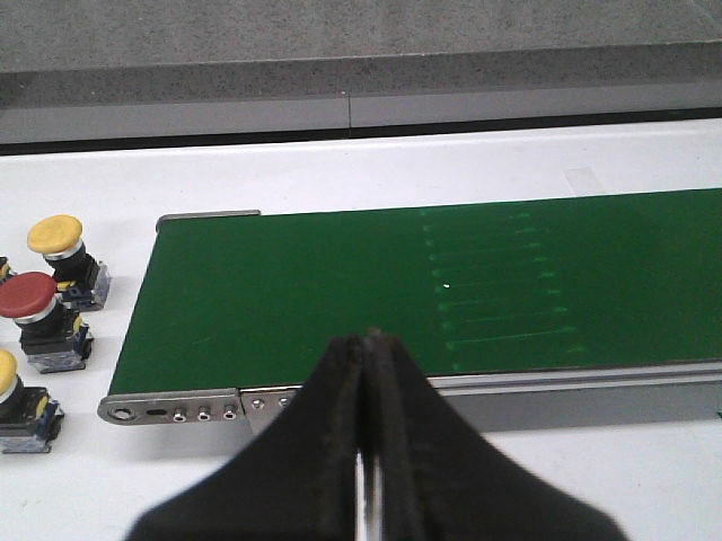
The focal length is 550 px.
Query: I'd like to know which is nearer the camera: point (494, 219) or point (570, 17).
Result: point (494, 219)
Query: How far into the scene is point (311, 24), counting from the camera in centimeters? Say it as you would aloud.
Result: sixty centimetres
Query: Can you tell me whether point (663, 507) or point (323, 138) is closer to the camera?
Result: point (663, 507)
